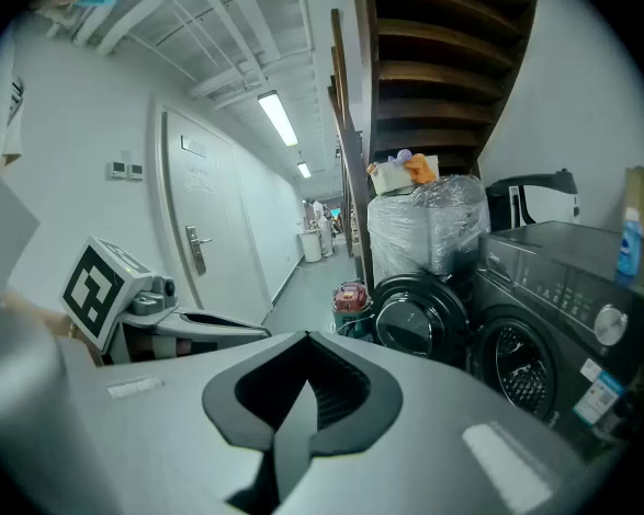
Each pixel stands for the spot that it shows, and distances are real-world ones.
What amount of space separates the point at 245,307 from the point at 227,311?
270 mm

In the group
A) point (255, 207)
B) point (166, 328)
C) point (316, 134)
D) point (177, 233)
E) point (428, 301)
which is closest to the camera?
point (166, 328)

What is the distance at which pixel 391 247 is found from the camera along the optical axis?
2.859ft

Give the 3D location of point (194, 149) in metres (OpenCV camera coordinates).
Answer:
(-0.973, -0.839, 0.933)

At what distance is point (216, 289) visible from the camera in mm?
1103

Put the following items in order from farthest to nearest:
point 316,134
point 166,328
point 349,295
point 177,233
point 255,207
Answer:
point 316,134, point 255,207, point 349,295, point 177,233, point 166,328

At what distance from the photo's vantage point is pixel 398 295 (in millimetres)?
682

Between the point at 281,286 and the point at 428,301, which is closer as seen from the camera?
the point at 428,301

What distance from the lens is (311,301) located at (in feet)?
6.76

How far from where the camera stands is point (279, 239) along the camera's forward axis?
8.895 feet

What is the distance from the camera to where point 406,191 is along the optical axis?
71.9 centimetres

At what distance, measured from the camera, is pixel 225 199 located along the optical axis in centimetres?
133.9

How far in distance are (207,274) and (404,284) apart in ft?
4.00

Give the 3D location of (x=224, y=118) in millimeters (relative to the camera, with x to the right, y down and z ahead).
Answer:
(-1076, -1567, 1345)

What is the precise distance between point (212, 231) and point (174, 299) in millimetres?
1243

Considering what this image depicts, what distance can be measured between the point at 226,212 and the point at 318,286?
1653mm

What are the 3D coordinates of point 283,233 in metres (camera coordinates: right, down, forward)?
(-0.712, -0.439, 3.003)

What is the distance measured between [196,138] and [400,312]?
1812 millimetres

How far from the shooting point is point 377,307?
810 mm

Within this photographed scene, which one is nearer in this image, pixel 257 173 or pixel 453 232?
pixel 453 232

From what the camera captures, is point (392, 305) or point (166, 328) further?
point (392, 305)

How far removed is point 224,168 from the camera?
1.34 meters

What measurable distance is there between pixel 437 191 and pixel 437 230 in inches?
6.54
